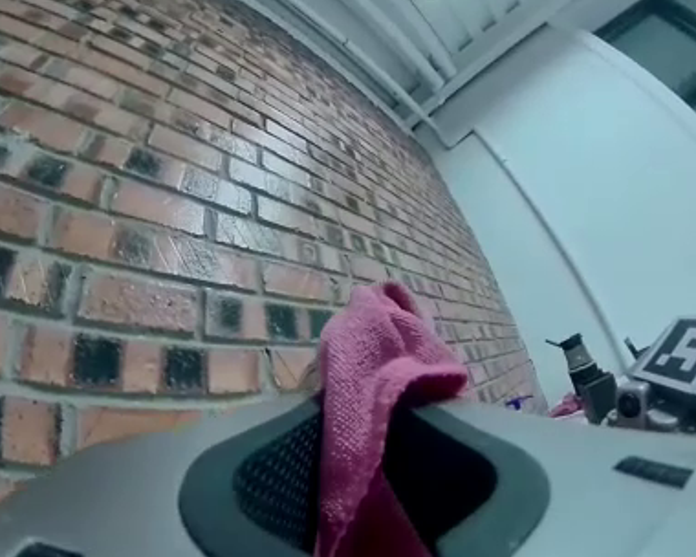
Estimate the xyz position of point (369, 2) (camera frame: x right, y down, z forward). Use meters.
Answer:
(0.104, -1.426, 1.034)

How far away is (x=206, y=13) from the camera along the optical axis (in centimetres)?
55.0

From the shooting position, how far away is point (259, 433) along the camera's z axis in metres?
0.072

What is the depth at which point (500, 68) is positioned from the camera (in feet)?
4.854

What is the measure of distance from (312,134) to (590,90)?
170.1cm

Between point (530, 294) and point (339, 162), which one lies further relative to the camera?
point (530, 294)

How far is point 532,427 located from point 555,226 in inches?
61.18

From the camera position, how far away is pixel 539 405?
0.992 m

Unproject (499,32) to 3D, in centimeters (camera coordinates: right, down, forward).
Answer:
(108.7, -174.3, 137.5)

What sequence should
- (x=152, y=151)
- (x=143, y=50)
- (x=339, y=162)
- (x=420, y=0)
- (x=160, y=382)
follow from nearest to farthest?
(x=160, y=382), (x=152, y=151), (x=143, y=50), (x=339, y=162), (x=420, y=0)

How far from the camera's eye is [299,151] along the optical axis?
0.563 metres

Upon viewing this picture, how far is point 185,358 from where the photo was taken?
0.805 feet

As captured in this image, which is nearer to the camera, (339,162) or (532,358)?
(339,162)

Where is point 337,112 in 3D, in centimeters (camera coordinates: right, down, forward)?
(-3.8, -58.3, 87.1)

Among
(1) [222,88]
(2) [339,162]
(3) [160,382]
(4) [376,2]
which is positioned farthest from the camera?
(4) [376,2]

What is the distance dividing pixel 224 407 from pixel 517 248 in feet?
5.004

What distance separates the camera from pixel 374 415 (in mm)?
83

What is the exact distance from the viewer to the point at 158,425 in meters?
0.201

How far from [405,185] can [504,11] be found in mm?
1853

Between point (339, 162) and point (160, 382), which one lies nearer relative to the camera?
point (160, 382)

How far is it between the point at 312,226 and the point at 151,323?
309 mm

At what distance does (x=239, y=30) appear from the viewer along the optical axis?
25.44 inches

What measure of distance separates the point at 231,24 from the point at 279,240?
809mm
